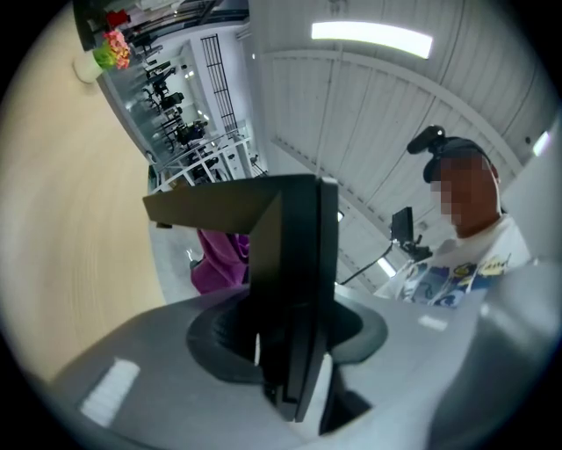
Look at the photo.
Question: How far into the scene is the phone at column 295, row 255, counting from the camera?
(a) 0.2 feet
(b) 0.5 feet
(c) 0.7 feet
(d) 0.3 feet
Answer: (a) 0.2 feet

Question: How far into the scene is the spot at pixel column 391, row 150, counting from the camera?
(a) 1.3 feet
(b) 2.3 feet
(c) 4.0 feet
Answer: (c) 4.0 feet

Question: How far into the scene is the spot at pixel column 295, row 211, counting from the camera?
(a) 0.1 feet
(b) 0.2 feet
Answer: (b) 0.2 feet

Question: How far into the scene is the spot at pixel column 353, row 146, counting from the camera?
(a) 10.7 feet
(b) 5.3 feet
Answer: (b) 5.3 feet

